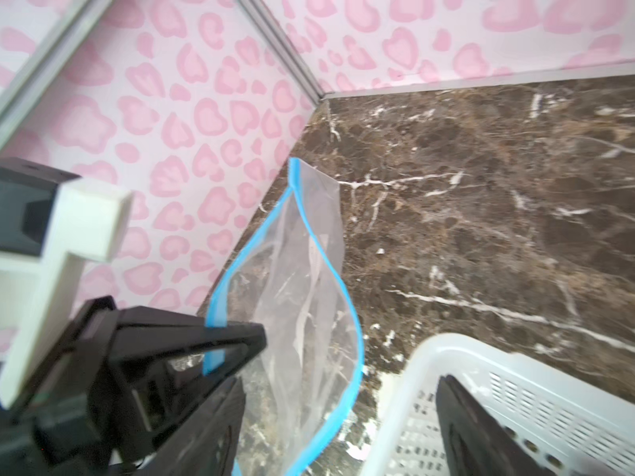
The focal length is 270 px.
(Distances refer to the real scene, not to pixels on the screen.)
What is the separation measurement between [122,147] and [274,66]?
37.0cm

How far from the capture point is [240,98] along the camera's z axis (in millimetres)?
636

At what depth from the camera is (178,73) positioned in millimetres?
557

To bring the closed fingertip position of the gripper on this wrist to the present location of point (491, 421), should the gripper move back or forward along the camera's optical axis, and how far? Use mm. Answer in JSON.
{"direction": "back", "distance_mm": 27}

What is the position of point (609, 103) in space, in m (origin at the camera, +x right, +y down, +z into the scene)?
(0.334, -0.144, 0.279)

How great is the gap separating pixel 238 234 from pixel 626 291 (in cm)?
70.1

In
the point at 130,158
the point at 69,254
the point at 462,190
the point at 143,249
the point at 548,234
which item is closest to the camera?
the point at 69,254

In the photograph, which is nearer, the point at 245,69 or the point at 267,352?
the point at 267,352

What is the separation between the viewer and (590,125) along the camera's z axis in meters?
0.282

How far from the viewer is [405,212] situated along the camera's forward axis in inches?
15.45

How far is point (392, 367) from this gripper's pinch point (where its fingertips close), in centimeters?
25.6

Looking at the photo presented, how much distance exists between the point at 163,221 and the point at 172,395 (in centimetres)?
52.7

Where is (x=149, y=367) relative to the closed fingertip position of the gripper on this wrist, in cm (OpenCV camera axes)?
(-9.1, 1.1, 4.9)

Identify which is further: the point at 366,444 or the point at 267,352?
the point at 366,444

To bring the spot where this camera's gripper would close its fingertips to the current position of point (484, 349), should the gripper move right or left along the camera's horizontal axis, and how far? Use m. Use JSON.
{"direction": "right", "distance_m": 0.113}

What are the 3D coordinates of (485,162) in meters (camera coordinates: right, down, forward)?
(0.229, -0.095, 0.344)

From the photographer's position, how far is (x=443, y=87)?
447 millimetres

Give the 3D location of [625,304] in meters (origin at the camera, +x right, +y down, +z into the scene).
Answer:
(0.270, 0.054, 0.212)

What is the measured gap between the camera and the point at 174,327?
6.41 inches

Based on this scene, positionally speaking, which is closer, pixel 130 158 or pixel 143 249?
pixel 130 158

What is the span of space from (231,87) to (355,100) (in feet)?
0.918

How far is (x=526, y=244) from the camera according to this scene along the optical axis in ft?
0.909

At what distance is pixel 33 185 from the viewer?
11.0 centimetres

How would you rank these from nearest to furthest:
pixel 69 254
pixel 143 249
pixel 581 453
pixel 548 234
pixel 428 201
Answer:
pixel 69 254
pixel 581 453
pixel 548 234
pixel 428 201
pixel 143 249

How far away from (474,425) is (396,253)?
1.035 ft

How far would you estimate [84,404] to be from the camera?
0.364ft

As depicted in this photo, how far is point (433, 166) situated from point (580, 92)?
18.3 cm
